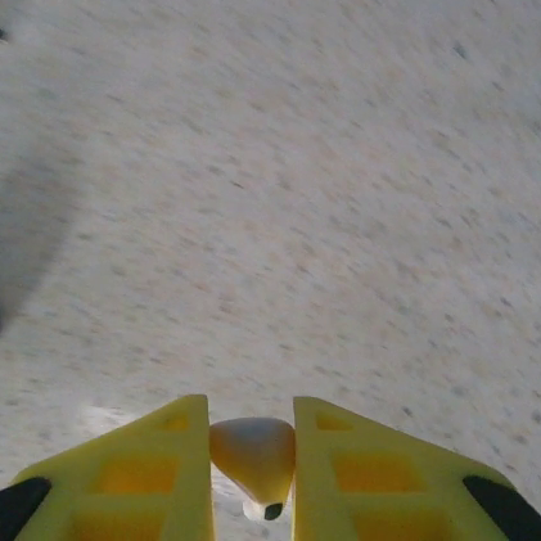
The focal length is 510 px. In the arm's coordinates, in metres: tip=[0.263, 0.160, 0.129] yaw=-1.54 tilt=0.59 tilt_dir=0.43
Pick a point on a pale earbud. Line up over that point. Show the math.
Pale earbud: pixel (257, 458)
Where the gripper would land: (253, 424)
Error right in the picture ~ 0.003 m
Error up in the picture ~ -0.003 m
Picture right, in the arm's axes = (cos(yaw), sin(yaw)) = (cos(-1.54), sin(-1.54)) = (0.031, -1.000)
Picture up, in the arm's axes = (-sin(yaw), cos(yaw)) = (1.000, 0.031)
Move = error right * picture right + error up * picture up = 0.003 * (0.031, -1.000) + (-0.003) * (1.000, 0.031) = (-0.003, -0.003) m
Target = tip + move = (0.263, 0.160) + (-0.003, -0.003) = (0.260, 0.157) m
Distance to move = sqrt((-0.003)**2 + (-0.003)**2) = 0.004 m
Already lined up (within 0.02 m)? 0.004 < 0.02, so yes
